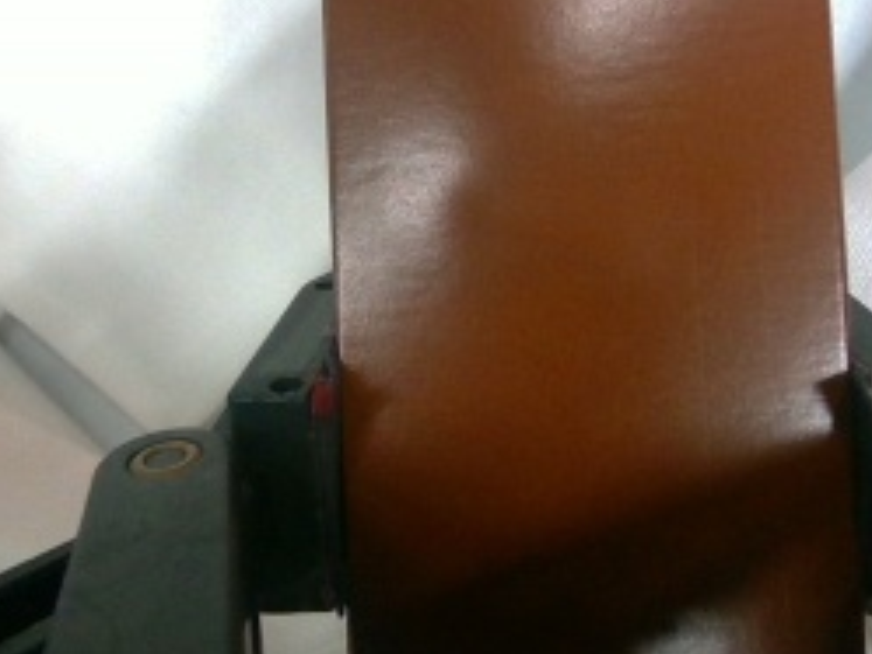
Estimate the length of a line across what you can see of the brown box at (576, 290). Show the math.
Real size ≈ 5.6 cm
Opposite edges: (340, 301), (844, 279)
Size in the image = sqrt((844 - 340)^2 + (301 - 279)^2) = 504 px
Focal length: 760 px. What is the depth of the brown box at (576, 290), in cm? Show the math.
Distance from the camera = focal length * real size / size in the image = 760 * 5.6 / 504 = 8.4 cm
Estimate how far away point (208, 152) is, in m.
0.165
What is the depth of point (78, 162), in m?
0.165
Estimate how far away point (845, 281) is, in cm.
8.3
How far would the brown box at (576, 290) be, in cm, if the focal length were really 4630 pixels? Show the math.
Distance from the camera = focal length * real size / size in the image = 4630 * 5.6 / 504 = 51.4 cm
